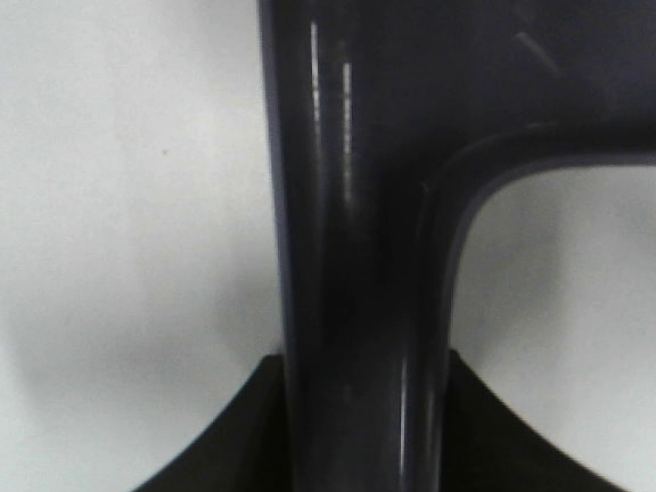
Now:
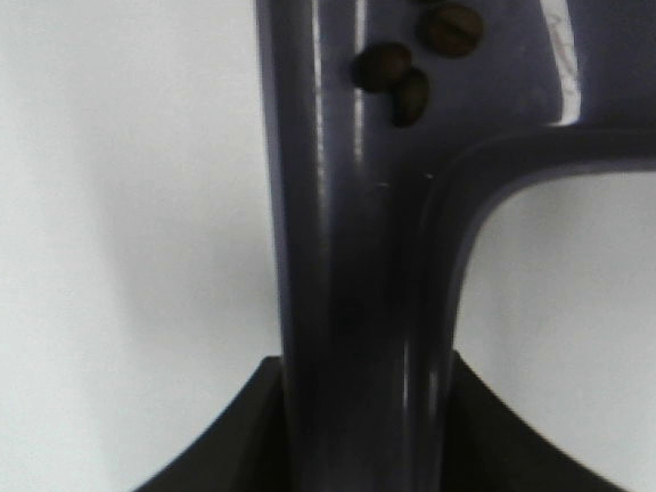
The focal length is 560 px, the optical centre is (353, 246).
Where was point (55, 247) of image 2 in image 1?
out of view
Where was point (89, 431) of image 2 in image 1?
out of view
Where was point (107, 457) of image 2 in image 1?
out of view
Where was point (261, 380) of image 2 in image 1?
on the gripper
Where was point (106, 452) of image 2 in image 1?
out of view
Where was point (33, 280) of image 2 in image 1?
out of view
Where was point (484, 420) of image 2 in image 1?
on the gripper
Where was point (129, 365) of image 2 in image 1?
out of view
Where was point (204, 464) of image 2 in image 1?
on the gripper
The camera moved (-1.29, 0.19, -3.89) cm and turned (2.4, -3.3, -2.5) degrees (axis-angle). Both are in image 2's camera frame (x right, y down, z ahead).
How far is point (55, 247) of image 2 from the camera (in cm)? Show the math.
Match in image 1: out of view, so can't triangulate
Depth by eye ≈ 14.9 cm
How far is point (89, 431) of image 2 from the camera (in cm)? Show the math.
Match in image 1: out of view, so can't triangulate
Depth by eye ≈ 16.6 cm
